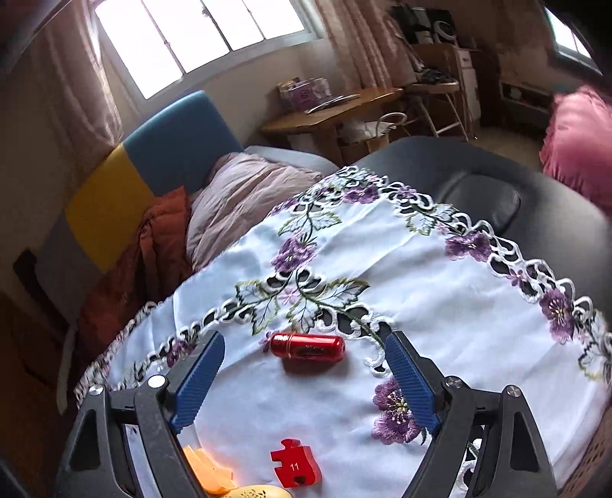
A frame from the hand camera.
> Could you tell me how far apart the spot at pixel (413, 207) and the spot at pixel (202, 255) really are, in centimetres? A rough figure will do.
43 centimetres.
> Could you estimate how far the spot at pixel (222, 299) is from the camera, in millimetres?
316 millimetres.
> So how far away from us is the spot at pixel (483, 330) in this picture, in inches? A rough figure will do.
6 inches.
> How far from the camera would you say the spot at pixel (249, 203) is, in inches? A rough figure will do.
19 inches.
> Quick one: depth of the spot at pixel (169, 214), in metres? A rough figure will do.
0.56 metres.
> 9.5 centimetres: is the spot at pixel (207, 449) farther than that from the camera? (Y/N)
Y.
